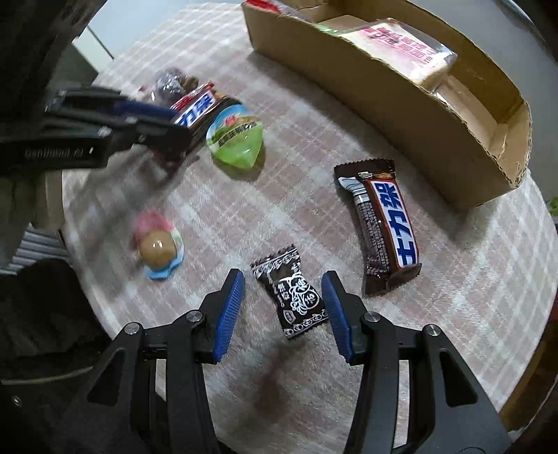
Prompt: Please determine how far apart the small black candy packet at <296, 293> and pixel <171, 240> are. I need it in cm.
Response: roughly 8.9 cm

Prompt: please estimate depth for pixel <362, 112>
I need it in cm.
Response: roughly 13.8 cm

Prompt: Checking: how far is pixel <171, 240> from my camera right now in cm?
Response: roughly 13.3 cm

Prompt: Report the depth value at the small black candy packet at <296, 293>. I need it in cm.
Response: roughly 11.4 cm

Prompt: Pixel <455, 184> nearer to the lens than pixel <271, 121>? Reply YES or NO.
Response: YES

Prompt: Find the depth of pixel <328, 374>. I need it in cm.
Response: roughly 10.8 cm

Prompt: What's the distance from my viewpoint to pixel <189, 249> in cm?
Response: roughly 13.4 cm

